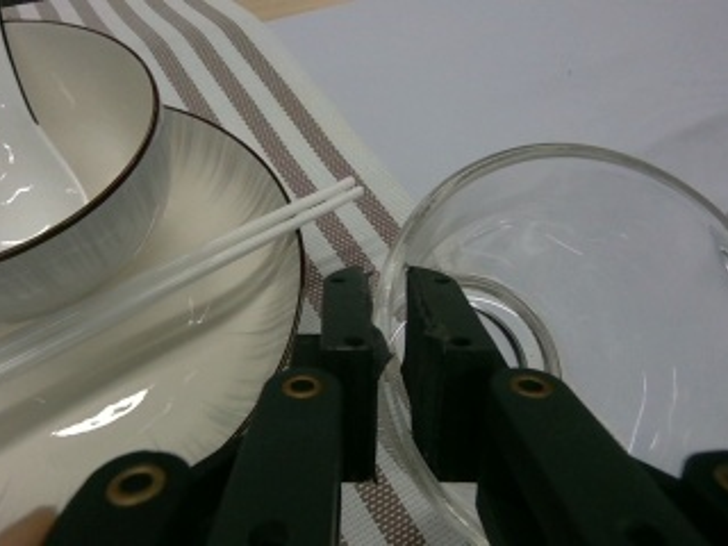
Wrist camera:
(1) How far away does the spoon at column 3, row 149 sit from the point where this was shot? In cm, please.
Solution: Around 17.4 cm.
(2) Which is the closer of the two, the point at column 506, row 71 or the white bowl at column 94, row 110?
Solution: The white bowl at column 94, row 110.
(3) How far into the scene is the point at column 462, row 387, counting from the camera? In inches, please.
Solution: Around 3.1 in.
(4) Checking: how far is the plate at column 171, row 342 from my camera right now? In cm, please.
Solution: Around 18.5 cm.
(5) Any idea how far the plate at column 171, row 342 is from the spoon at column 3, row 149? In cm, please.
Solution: Around 9.4 cm.
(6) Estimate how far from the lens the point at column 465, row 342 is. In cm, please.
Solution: Around 8.2 cm.
